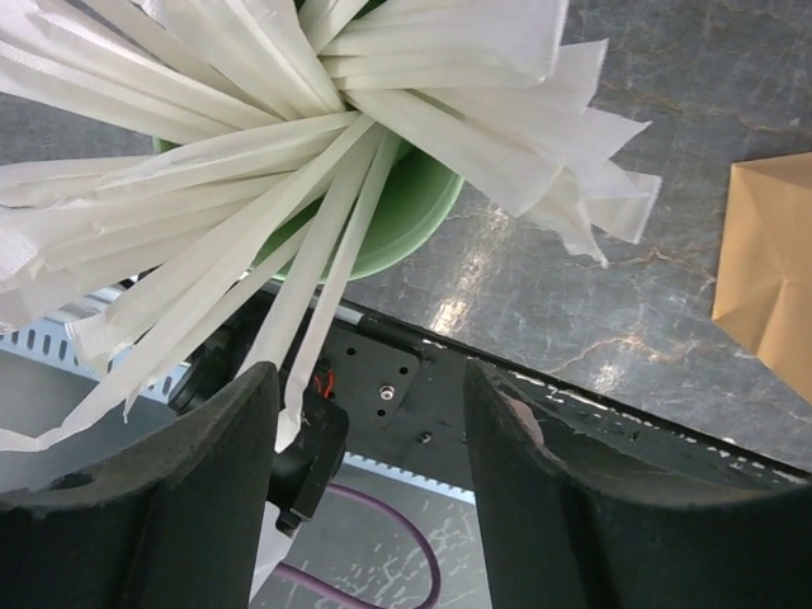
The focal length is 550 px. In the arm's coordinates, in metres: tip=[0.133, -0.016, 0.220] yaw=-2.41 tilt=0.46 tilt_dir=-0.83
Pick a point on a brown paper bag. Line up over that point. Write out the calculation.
Brown paper bag: pixel (808, 301)
Spot straight below the gripper: (371, 197)
Gap right in the picture ~ 0.231 m
Gap up in the picture ~ -0.038 m
Picture right, in the arm's axes = (cos(yaw), sin(yaw)) = (cos(-2.41), sin(-2.41)) = (-0.744, -0.668)
Picture up, in the arm's axes = (-sin(yaw), cos(yaw)) = (0.668, -0.744)
Move = gap right * picture right + gap up * picture up = 0.231 * (-0.744, -0.668) + (-0.038) * (0.668, -0.744) = (-0.197, -0.126) m
Target = tip + move = (0.133, -0.016) + (-0.197, -0.126) = (-0.064, -0.142) m
Distance to move = sqrt((-0.197)**2 + (-0.126)**2) = 0.234 m
Already lined up (within 0.02 m)? 0.234 >= 0.02, so no
